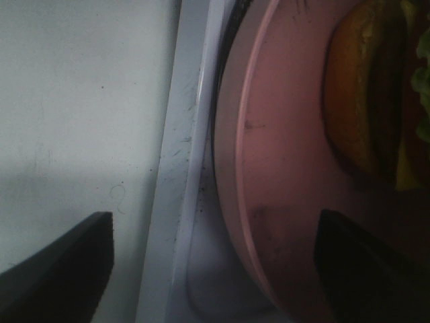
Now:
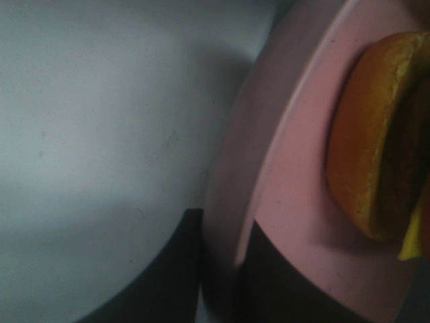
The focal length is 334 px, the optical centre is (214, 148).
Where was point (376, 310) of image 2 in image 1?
out of view
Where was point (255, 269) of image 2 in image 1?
on the gripper
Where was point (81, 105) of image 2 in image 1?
out of view
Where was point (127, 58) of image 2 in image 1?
out of view
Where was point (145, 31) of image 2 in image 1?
out of view
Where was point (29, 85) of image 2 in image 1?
out of view
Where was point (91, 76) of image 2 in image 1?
out of view
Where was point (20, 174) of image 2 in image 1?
out of view
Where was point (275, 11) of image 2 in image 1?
out of view
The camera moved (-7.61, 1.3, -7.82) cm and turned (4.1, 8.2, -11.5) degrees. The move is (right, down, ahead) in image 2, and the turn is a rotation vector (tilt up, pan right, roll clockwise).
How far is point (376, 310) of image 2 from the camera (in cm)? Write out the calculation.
Match in image 1: out of view, so can't triangulate
Estimated depth: about 18.3 cm
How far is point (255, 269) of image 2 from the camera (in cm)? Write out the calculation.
Match in image 1: it moves with the camera, so can't triangulate
Estimated depth: about 8.0 cm
